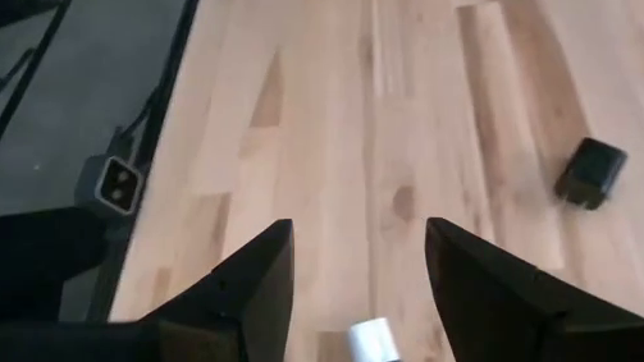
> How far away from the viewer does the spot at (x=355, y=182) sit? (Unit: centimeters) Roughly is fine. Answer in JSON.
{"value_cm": 37}
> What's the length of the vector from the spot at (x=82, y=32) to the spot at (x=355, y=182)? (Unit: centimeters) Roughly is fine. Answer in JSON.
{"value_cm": 230}
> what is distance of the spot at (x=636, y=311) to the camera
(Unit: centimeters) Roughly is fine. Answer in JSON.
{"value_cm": 27}
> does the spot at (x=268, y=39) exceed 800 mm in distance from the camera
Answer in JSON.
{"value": false}
